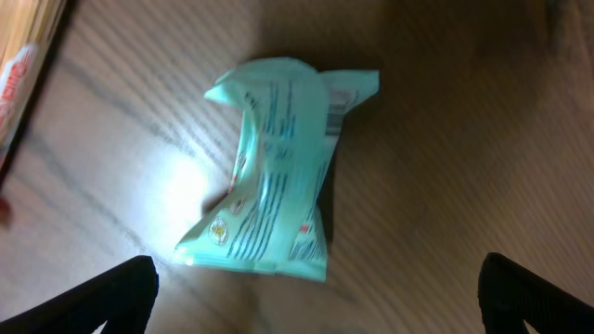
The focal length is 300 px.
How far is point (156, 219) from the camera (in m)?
0.183
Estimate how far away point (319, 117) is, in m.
0.125
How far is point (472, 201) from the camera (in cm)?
19.1
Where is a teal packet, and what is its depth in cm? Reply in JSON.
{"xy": [258, 235], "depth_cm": 14.0}
